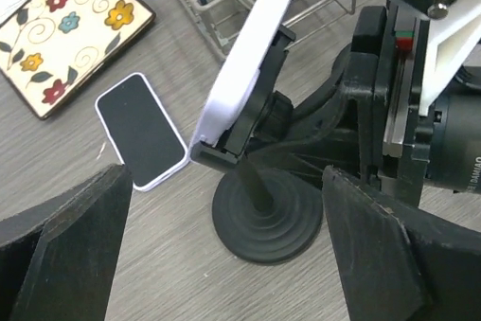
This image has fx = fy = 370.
> How should I move, left or right, to get my gripper in line with the phone?
left
> Along the approach direction, how far must the gripper still advance to reach the phone? Roughly is fine. Write numbers in words.
twenty centimetres
